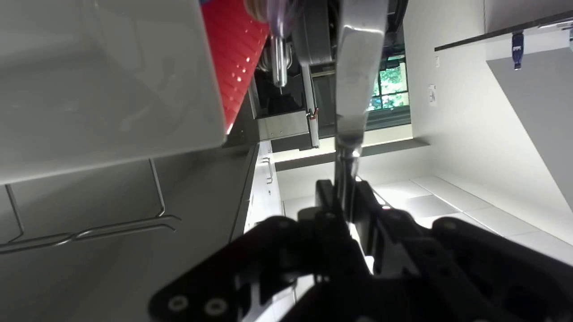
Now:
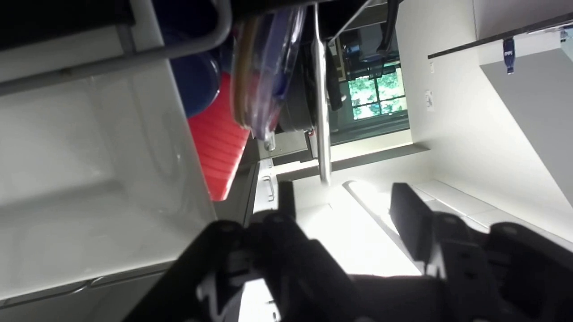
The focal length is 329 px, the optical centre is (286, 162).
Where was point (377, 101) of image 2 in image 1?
[378, 95]
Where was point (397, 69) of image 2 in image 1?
[401, 63]
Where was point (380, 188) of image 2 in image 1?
[377, 180]
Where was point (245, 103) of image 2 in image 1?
out of view
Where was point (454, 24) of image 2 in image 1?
[463, 18]
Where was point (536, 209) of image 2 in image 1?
[534, 209]
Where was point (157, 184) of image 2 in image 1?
[148, 53]
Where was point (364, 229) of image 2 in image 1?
hidden
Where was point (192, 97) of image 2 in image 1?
out of view
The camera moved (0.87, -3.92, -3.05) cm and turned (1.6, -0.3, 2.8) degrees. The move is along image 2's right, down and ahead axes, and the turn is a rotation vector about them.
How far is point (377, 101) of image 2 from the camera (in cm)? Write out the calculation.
Same point in image 1: (378, 95)
Lens distortion: small
Corrected for the turn = (378, 95) rotated by (-1.6, 0.3, -2.8) degrees = (376, 100)
Shift in x = 376 - 377 = -1 px, too small to triangulate
Estimated depth ≈ 514.0 cm
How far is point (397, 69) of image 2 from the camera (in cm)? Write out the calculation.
Same point in image 1: (401, 63)
Lens distortion: small
Corrected for the turn = (401, 63) rotated by (-1.6, 0.3, -2.8) degrees = (397, 67)
Shift in y = 67 - 69 = -2 px, too small to triangulate
Estimated depth ≈ 503.4 cm
